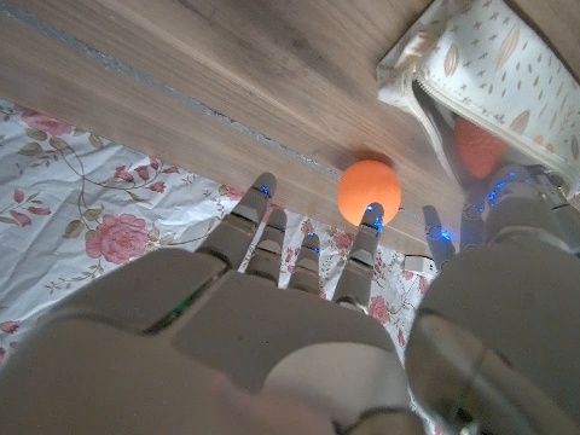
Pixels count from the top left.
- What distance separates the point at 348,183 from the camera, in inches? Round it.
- 11 in
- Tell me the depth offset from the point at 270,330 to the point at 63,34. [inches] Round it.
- 8 in
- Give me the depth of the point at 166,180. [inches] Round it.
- 21 in
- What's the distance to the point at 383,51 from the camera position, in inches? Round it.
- 7 in
